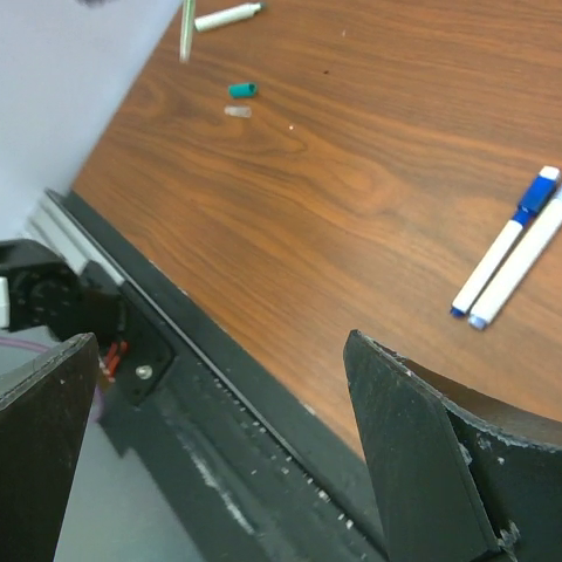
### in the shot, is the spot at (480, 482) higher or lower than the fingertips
lower

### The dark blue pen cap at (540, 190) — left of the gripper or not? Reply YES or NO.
NO

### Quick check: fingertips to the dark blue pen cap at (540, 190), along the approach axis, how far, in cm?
15.1cm

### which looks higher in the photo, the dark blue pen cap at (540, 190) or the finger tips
the dark blue pen cap at (540, 190)

